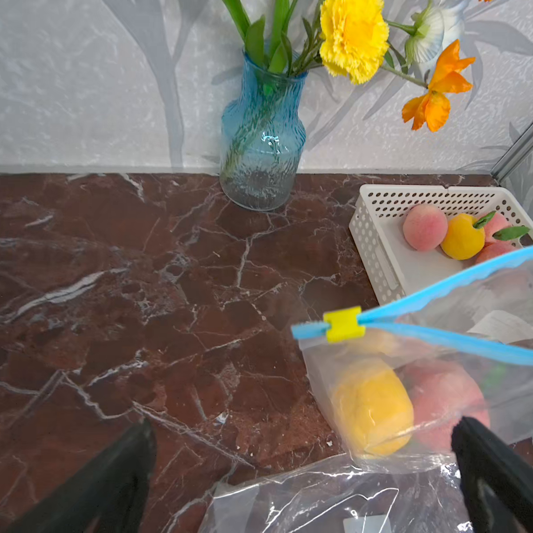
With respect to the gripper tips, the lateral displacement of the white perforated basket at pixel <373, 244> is 105 mm to the right.
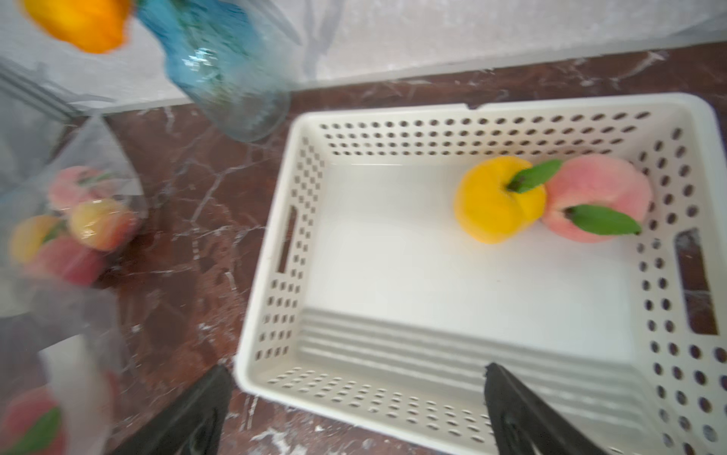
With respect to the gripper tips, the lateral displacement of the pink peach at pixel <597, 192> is 191 mm to the right.
